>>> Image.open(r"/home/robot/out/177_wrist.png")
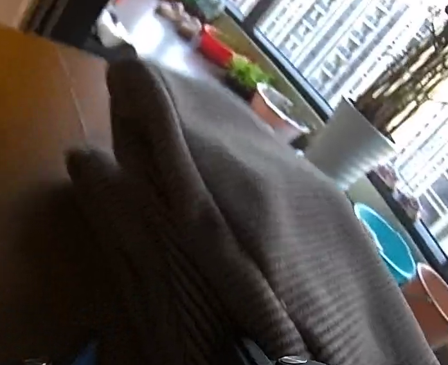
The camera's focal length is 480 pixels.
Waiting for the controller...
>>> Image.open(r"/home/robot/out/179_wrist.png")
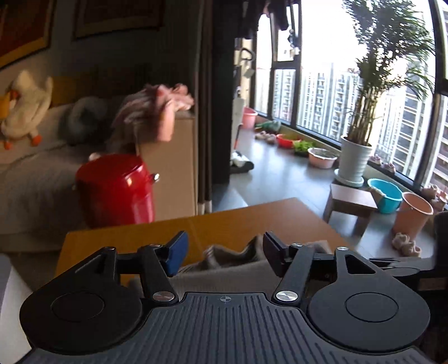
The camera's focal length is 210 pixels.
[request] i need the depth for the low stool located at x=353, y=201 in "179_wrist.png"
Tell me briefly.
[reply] I'd say 1100 millimeters.
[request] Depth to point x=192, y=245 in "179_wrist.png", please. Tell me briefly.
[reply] Somewhere near 344 millimeters.
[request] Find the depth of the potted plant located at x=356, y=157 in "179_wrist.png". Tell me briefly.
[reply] That's 1549 millimeters.
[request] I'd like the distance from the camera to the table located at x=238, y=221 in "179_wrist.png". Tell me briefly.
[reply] Roughly 409 millimeters from the viewpoint.
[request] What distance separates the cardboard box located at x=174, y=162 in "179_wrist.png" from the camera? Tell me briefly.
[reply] Somewhere near 817 millimeters.
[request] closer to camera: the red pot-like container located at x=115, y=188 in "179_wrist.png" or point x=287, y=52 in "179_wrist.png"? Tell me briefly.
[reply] I'd say the red pot-like container located at x=115, y=188 in "179_wrist.png".
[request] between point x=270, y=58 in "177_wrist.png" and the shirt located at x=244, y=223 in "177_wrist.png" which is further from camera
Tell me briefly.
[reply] Probably point x=270, y=58 in "177_wrist.png".
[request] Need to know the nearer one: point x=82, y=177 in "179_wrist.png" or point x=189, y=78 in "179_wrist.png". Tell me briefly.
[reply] Point x=82, y=177 in "179_wrist.png" sits closer.
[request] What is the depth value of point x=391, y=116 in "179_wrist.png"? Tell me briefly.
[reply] Close to 1430 millimeters.
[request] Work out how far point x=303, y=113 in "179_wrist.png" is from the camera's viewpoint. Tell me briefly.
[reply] About 2733 millimeters.
